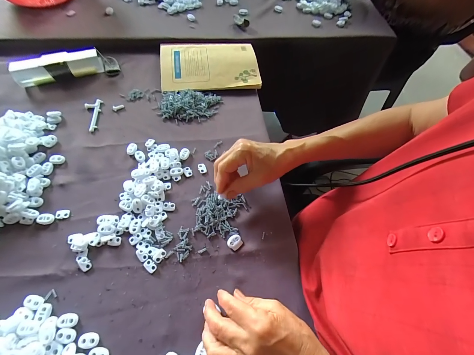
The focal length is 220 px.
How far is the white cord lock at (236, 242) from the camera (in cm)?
32.7
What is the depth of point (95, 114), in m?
0.407
